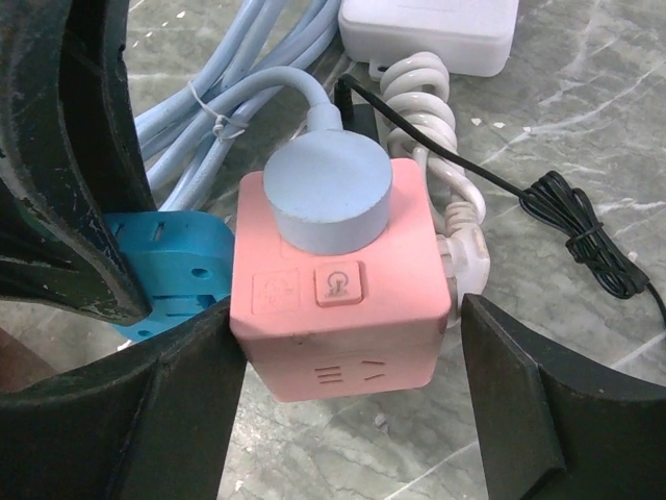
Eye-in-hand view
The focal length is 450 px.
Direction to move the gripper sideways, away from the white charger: left.
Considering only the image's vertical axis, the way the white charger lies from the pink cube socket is up.
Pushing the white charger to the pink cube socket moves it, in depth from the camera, closer
